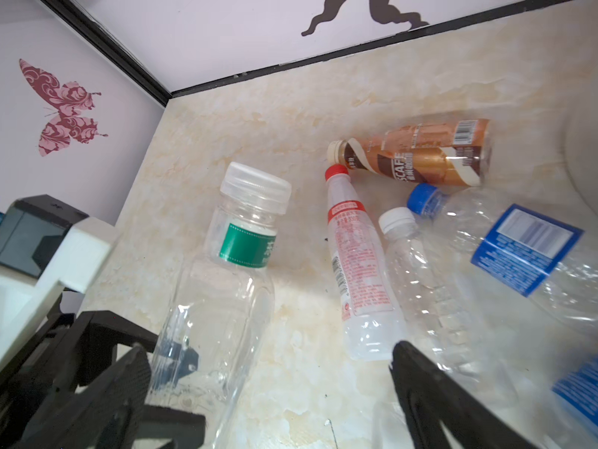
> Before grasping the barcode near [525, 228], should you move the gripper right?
Yes.
